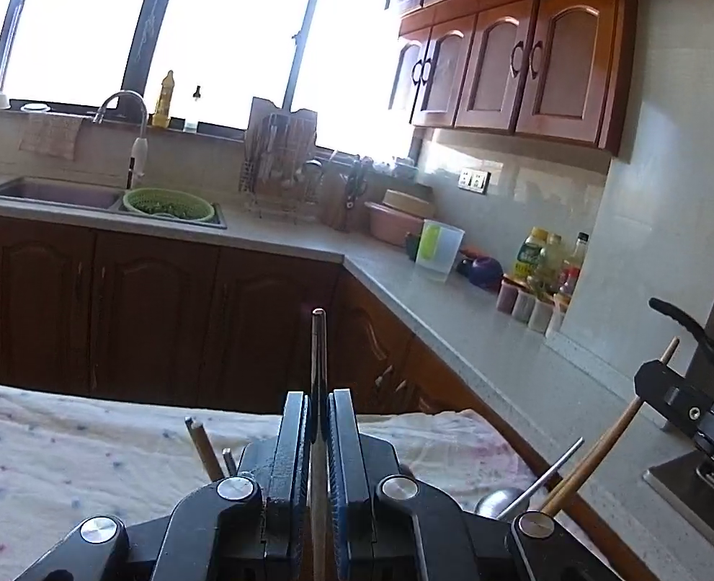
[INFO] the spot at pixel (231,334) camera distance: 127.6 centimetres.
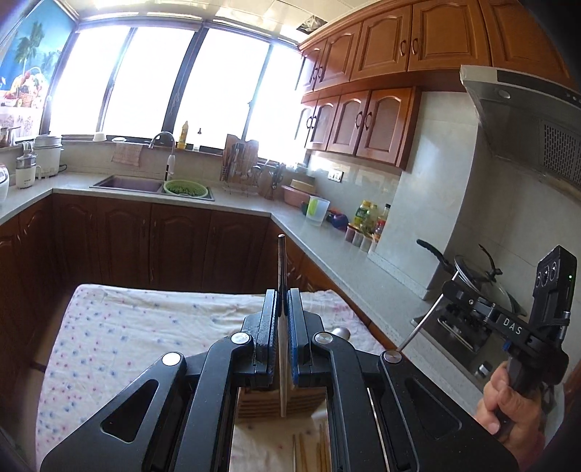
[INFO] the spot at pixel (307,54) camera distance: 143.8 centimetres.
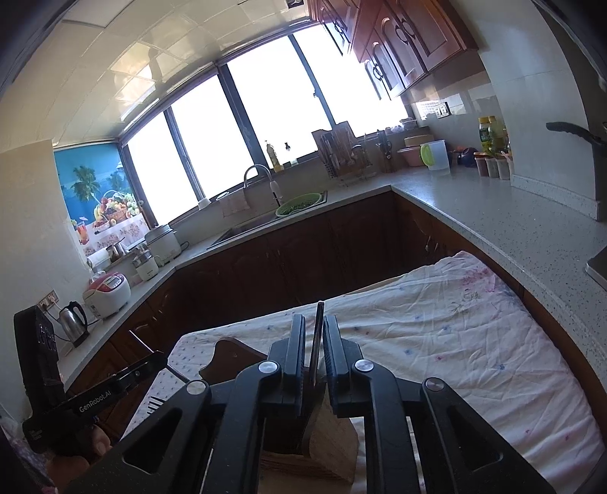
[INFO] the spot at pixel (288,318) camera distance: 48.9 centimetres.
